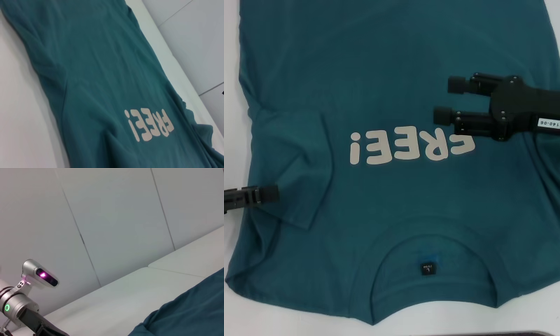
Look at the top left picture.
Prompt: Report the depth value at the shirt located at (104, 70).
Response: Relative to the camera, the shirt located at (104, 70) sits at a depth of 13.8 in.

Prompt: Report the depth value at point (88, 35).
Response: Relative to the camera, point (88, 35) sits at a depth of 14.9 in.

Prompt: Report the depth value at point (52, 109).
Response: Relative to the camera, point (52, 109) sits at a depth of 8.6 in.

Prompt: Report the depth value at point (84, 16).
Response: Relative to the camera, point (84, 16) sits at a depth of 16.0 in.

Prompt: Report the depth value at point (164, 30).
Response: Relative to the camera, point (164, 30) sits at a depth of 40.4 in.

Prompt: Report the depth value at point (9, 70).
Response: Relative to the camera, point (9, 70) sits at a depth of 8.0 in.

